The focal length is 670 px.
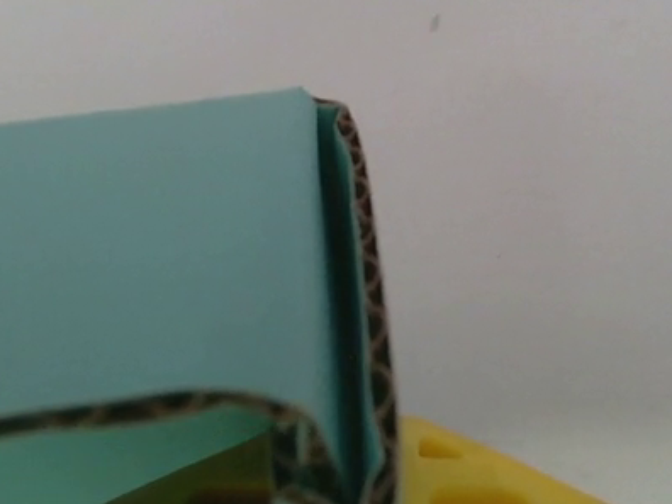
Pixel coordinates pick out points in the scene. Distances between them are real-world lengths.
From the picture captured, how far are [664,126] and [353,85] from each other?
7.8cm

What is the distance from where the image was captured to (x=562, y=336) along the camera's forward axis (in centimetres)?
14.8

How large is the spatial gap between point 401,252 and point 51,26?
0.469ft

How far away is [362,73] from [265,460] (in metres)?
0.12

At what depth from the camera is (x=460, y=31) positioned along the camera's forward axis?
169 mm

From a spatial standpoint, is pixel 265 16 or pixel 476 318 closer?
pixel 476 318

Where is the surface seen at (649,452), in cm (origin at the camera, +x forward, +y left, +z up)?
(13.9, -6.6, -4.2)

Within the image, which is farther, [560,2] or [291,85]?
[291,85]

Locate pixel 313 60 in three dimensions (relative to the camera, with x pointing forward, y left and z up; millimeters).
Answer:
(182, 6, 53)

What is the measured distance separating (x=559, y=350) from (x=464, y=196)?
43 mm

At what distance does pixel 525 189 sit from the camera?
0.16 metres

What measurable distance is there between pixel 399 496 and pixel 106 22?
18.9cm

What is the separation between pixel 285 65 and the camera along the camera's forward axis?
0.606ft

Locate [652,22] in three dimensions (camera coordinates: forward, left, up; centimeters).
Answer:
(15.2, -7.6, 5.5)

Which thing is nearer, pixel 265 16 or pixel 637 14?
pixel 637 14

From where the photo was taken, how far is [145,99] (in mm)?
199

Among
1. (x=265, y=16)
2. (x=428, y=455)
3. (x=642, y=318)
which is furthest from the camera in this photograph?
(x=265, y=16)

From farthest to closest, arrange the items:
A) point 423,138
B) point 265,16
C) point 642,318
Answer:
point 265,16 → point 423,138 → point 642,318

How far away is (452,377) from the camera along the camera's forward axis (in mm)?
155

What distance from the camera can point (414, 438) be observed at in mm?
85

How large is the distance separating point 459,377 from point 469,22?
0.296 feet

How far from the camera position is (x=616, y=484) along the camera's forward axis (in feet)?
0.46

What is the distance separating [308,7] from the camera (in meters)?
0.19
